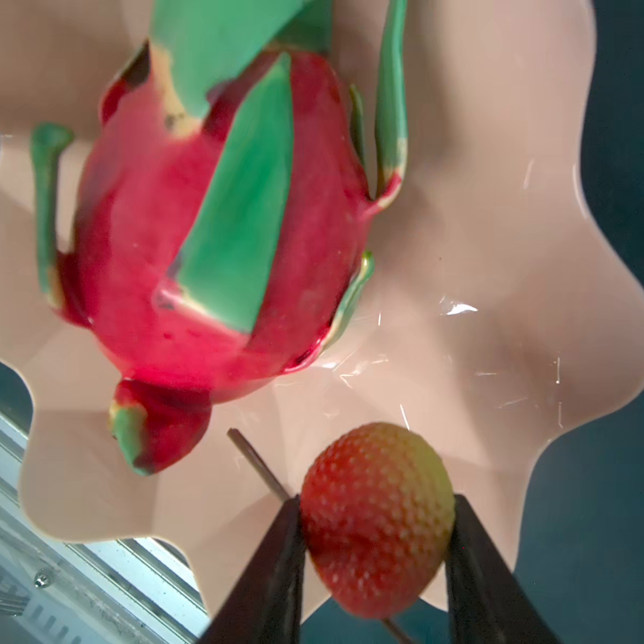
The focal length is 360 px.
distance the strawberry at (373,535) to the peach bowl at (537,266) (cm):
10.3
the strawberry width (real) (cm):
3.5
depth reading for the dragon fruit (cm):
8.5
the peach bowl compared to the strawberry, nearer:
strawberry
